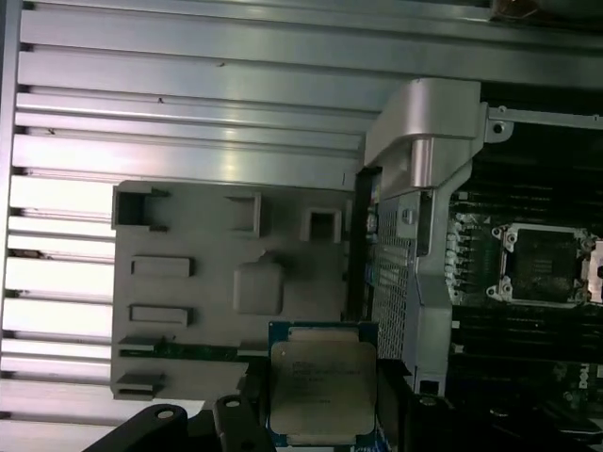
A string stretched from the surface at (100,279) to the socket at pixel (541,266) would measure 41.6 cm.
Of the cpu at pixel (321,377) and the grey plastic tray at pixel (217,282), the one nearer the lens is the cpu.
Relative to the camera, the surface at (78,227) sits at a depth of 35.4 cm.
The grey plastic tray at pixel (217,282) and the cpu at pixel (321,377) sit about 21.7 cm from each other.
